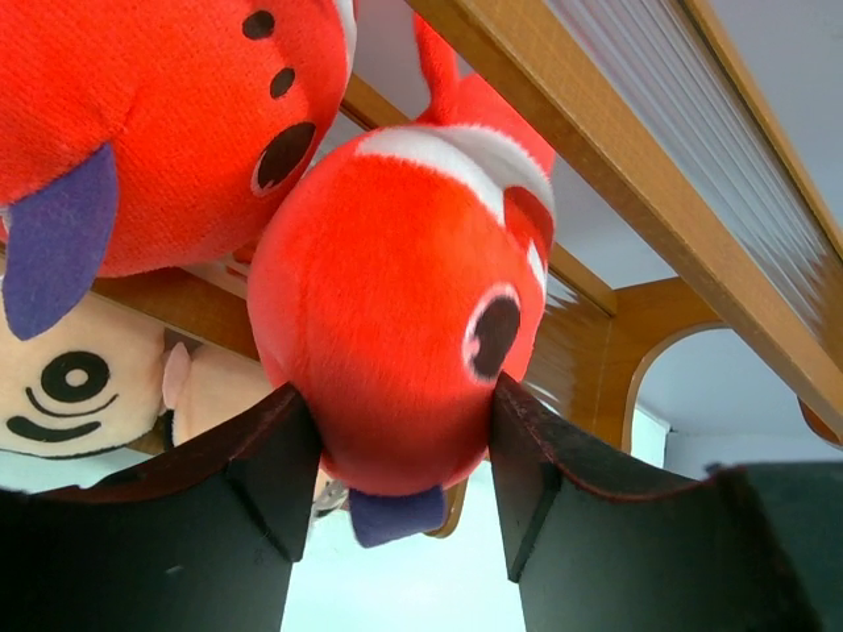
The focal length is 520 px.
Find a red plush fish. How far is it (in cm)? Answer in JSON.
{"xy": [399, 273], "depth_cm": 11.2}
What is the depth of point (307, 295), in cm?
11.4
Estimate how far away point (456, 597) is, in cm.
43.4
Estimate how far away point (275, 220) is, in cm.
12.2
